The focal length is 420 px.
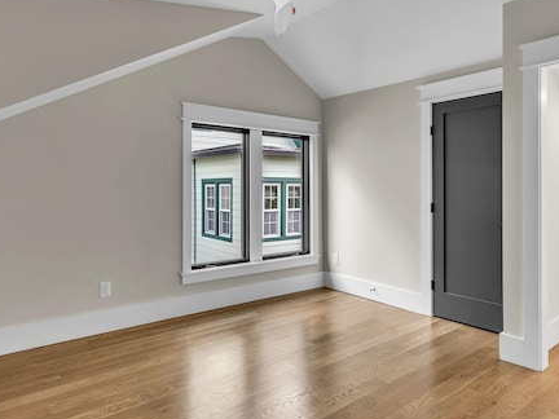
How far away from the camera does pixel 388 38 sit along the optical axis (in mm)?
3688

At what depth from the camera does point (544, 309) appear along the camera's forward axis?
9.57ft

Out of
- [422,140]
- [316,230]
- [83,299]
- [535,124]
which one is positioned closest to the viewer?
[535,124]

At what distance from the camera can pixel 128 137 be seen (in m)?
3.54

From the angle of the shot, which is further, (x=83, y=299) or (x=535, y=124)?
(x=83, y=299)

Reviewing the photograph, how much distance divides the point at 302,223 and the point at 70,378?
2999mm

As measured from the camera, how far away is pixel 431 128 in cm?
400

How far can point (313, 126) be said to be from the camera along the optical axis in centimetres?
490

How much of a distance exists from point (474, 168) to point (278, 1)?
231cm

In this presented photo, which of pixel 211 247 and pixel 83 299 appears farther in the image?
pixel 211 247

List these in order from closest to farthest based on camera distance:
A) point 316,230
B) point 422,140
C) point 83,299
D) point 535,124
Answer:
point 535,124 < point 83,299 < point 422,140 < point 316,230

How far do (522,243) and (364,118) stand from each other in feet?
7.04

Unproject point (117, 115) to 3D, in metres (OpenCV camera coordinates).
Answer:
(-1.40, -0.81, 3.46)

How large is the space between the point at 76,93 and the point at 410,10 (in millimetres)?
2781

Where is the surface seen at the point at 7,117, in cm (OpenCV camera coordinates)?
(-198, -67, 287)

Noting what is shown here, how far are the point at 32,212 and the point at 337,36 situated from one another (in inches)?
121

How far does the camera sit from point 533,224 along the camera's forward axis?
287cm

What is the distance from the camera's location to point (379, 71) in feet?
13.6

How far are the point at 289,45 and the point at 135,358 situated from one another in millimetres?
3309

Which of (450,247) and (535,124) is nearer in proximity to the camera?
(535,124)

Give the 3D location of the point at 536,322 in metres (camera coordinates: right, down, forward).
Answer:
(1.68, 0.74, 2.89)

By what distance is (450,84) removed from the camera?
376 cm

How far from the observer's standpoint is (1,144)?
2940 millimetres
